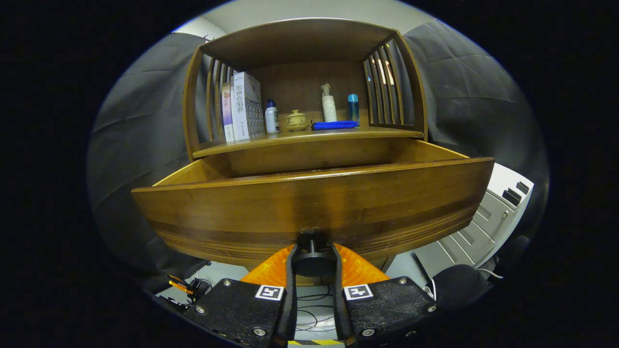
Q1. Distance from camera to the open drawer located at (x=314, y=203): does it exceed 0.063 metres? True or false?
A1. true

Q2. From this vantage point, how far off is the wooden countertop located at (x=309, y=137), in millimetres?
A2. 283 millimetres

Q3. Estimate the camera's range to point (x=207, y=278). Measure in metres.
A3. 0.675 metres

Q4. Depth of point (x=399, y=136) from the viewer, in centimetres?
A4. 28.6 centimetres

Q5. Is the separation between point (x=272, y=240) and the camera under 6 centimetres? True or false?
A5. false

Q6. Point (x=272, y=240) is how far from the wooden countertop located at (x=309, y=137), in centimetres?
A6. 21.2 centimetres

